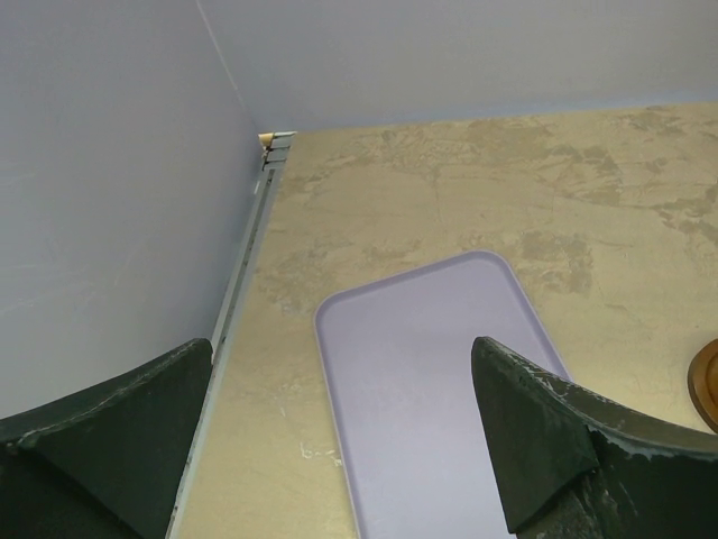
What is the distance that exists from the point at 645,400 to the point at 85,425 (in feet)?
1.434

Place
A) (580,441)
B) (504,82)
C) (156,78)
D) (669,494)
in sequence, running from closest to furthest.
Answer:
(669,494), (580,441), (156,78), (504,82)

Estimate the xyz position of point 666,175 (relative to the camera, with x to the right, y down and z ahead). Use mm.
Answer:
(360, -116, 514)

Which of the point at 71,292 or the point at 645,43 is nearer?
the point at 71,292

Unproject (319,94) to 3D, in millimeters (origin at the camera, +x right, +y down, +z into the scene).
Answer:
(-67, -263, 642)

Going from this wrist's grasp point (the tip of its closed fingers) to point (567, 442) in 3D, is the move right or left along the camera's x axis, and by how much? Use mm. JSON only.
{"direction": "right", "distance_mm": 46}

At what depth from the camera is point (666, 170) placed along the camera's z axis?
519 millimetres

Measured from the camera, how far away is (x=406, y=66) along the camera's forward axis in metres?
0.592

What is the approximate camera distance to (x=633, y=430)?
72 mm

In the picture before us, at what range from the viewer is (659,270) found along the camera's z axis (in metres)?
0.450

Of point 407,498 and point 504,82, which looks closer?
point 407,498

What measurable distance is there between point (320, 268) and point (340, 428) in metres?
0.195

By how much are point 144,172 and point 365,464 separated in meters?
0.361

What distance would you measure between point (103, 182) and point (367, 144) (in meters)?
0.364

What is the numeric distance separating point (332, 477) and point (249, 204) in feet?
1.395

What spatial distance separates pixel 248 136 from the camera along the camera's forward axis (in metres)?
0.674

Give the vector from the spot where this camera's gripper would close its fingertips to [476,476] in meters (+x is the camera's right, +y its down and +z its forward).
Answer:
(0.104, 0.150, 0.224)

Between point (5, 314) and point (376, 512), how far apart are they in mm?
322

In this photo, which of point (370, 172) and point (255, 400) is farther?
point (370, 172)

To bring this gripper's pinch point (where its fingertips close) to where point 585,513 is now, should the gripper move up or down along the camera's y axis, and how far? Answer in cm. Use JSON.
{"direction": "down", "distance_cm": 1.7}

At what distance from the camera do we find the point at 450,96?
618mm

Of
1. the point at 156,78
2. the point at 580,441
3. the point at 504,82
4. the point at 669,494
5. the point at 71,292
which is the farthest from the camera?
the point at 504,82

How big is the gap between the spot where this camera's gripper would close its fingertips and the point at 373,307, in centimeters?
33.7

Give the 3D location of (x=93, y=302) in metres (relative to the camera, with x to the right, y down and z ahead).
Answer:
(-0.237, 0.026, 0.377)

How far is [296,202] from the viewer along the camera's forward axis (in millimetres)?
603

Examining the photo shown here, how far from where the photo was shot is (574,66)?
1.855ft

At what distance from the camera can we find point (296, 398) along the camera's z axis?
444 mm
